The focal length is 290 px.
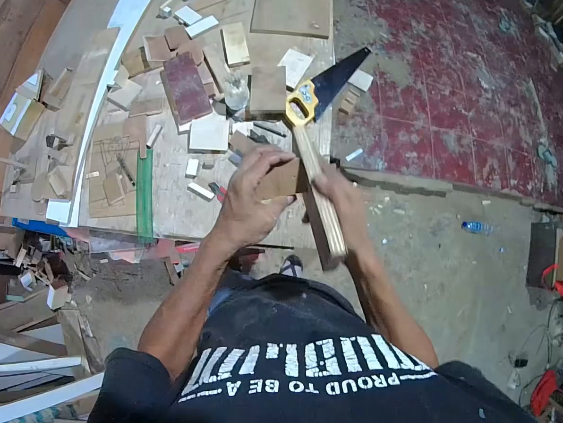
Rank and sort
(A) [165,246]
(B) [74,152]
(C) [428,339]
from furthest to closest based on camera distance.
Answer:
(A) [165,246] → (B) [74,152] → (C) [428,339]

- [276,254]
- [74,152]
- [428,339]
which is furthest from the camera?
[276,254]

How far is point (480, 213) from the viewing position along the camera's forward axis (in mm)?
1494

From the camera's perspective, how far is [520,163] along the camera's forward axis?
1464 millimetres

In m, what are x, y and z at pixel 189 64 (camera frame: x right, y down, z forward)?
(-0.259, -0.425, 0.728)

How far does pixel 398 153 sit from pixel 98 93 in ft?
4.396

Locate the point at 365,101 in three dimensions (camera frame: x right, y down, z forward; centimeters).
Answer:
(44.0, -58.2, 141.3)

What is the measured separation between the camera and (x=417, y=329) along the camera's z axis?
0.360 meters

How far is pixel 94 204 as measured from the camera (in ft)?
2.318

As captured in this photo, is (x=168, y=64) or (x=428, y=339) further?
(x=168, y=64)

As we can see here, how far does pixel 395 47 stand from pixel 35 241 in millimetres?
2379

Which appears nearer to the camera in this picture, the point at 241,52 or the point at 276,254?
the point at 241,52

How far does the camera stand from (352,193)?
37.3 centimetres

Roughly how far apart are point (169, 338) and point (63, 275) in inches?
60.03

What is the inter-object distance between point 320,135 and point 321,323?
552mm

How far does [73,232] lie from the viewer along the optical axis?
0.771 metres

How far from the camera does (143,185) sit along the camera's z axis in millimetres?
722

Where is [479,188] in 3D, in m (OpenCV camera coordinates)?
(1.190, -0.158, 1.448)

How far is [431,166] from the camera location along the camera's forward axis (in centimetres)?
139.9

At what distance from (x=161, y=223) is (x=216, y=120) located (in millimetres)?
309

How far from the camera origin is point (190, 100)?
2.371 ft

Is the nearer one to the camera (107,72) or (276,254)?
(107,72)

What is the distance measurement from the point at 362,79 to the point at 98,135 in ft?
4.280
